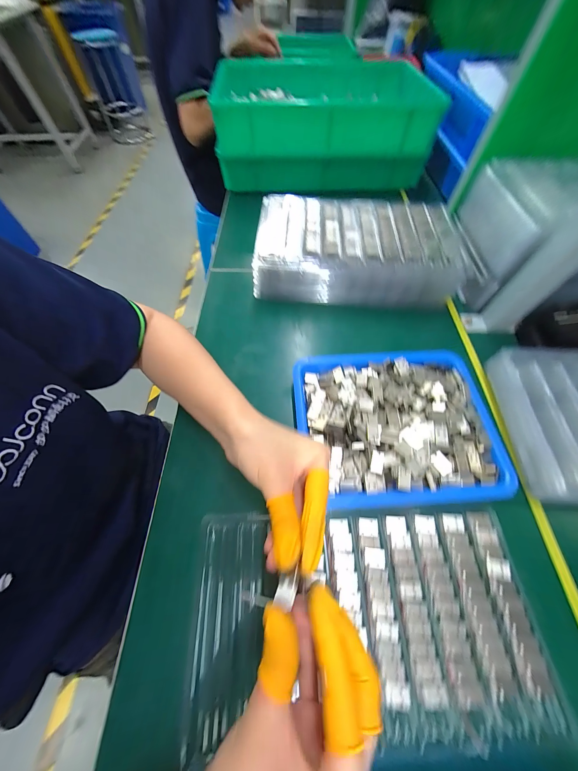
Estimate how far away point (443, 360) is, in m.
0.269
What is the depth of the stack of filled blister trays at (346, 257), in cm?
40.1
